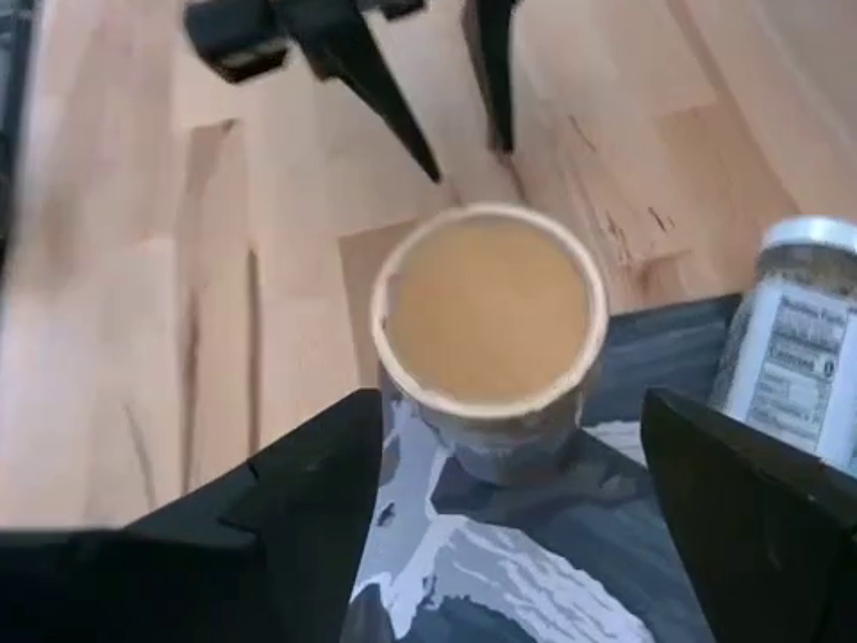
1. Is the white-capped jar within 60 millimeters of the gripper fingertips along a straight line? True or false?
False
2. If the cap located at (x=807, y=231) had to go to where the white-capped jar located at (x=791, y=383) is, what would the move be in the camera's left/right, up/down and forward/back directions?
20 millimeters to the left, 56 millimeters down, 24 millimeters back
